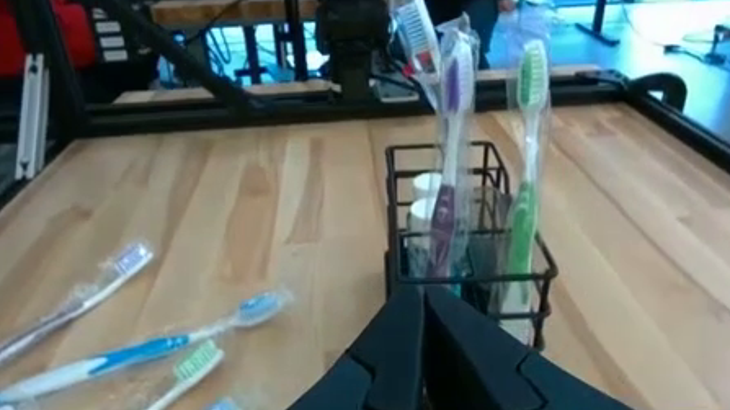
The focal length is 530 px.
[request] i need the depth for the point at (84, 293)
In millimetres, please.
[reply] Approx. 400 millimetres
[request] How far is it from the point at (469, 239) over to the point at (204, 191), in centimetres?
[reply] Approx. 33.8 centimetres
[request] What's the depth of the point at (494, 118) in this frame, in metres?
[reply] Approx. 0.664 metres
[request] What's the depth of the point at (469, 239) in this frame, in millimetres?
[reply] Approx. 272 millimetres
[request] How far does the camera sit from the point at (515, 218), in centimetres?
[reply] Approx. 25.9 centimetres
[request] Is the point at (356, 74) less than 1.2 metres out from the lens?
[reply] Yes
